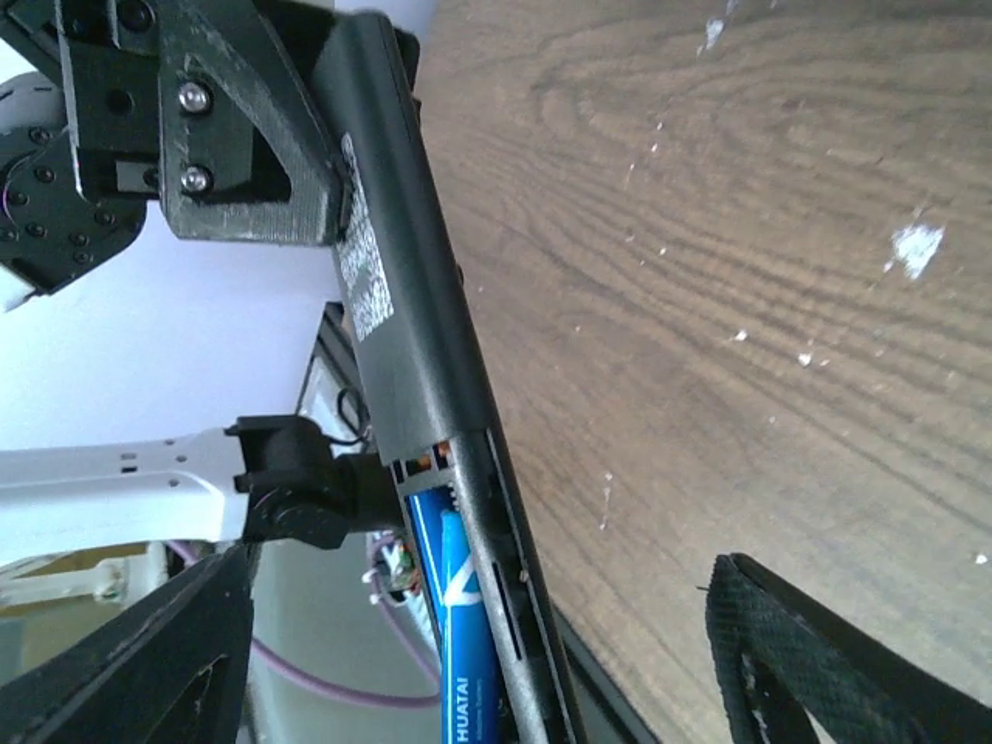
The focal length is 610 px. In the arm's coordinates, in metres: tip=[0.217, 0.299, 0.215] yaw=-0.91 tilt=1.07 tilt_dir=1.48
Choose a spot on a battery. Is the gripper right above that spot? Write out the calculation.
Battery: at (468, 651)
Spot straight below the gripper: (958, 541)
Offset right in the image ~ -0.015 m
Offset up in the image ~ -0.013 m
Image right, in the arm's axes = (cos(yaw), sin(yaw)) = (cos(-0.91), sin(-0.91)) = (0.614, -0.790)
Image up, in the arm's axes = (-sin(yaw), cos(yaw)) = (0.790, 0.614)
Move = offset right * image right + offset up * image up = -0.015 * (0.614, -0.790) + (-0.013) * (0.790, 0.614) = (-0.019, 0.004) m
Target = tip + move = (0.217, 0.299) + (-0.019, 0.004) = (0.198, 0.303) m
Distance to move = sqrt((-0.019)**2 + 0.004**2) = 0.019 m
Lined up (within 0.02 m)? 0.019 < 0.02, so yes
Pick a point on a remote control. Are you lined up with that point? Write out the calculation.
Remote control: at (396, 264)
Spot straight below the gripper: (958, 541)
Offset right in the image ~ -0.021 m
Offset up in the image ~ 0.058 m
Image right, in the arm's axes = (cos(yaw), sin(yaw)) = (cos(-0.91), sin(-0.91)) = (0.614, -0.790)
Image up, in the arm's axes = (-sin(yaw), cos(yaw)) = (0.790, 0.614)
Move = offset right * image right + offset up * image up = -0.021 * (0.614, -0.790) + 0.058 * (0.790, 0.614) = (0.033, 0.052) m
Target = tip + move = (0.217, 0.299) + (0.033, 0.052) = (0.250, 0.351) m
Distance to move = sqrt(0.033**2 + 0.052**2) = 0.062 m
Lined up (within 0.02 m)? 0.062 >= 0.02, so no
